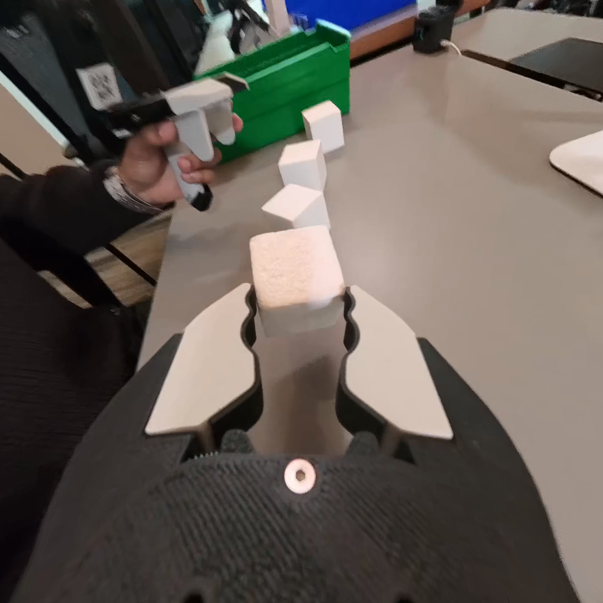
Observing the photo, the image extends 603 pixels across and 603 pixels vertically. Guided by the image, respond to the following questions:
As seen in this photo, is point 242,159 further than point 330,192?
Yes

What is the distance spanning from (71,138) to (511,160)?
117.1 centimetres

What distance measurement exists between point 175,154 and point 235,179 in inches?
6.28

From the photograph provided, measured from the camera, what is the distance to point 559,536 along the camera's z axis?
12.6 cm

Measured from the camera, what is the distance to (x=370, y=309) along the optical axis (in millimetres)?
108

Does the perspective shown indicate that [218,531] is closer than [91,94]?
Yes

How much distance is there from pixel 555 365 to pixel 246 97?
51.5 centimetres

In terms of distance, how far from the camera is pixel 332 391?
196mm

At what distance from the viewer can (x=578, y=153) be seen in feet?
0.85

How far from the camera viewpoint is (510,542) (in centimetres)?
4.6

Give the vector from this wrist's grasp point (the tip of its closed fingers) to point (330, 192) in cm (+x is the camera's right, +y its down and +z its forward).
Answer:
(3.9, -14.1, 19.9)

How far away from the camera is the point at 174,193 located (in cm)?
33.1

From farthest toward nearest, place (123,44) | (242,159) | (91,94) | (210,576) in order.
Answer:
(123,44)
(242,159)
(91,94)
(210,576)

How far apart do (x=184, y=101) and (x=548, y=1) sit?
3782mm

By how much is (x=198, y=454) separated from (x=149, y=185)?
35.1 centimetres

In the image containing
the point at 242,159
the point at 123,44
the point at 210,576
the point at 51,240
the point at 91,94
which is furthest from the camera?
the point at 123,44

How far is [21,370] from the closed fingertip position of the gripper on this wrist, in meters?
0.27

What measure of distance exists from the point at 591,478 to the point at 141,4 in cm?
120.4

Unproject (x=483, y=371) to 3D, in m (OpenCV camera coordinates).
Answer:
(0.127, 0.049, 0.176)

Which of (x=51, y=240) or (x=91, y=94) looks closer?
(x=91, y=94)

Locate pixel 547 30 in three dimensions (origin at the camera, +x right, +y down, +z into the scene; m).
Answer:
(0.424, -0.467, 0.436)

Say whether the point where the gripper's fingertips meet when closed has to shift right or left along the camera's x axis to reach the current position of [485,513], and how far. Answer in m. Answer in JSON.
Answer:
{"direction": "right", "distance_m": 0.036}

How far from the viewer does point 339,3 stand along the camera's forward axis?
60.3 cm

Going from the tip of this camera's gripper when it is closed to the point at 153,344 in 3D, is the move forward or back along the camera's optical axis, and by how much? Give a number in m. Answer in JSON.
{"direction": "forward", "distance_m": 0.128}

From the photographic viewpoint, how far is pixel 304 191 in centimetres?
27.4

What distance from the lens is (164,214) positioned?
2033 millimetres

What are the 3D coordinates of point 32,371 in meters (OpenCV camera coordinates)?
(-0.246, 0.064, 0.231)
